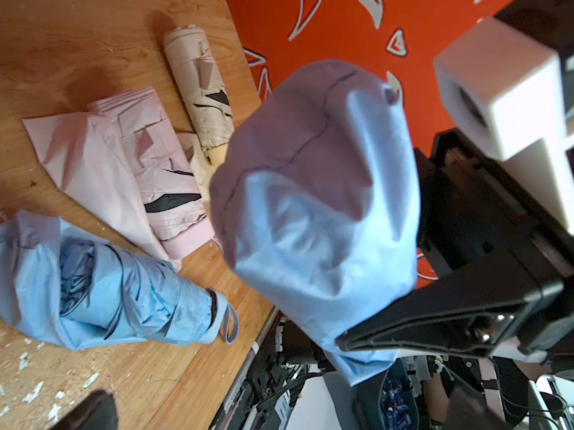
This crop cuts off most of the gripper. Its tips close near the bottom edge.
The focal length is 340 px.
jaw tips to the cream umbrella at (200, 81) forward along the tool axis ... 37.1 centimetres
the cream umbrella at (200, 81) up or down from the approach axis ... Up
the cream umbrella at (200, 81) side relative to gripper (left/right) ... Left
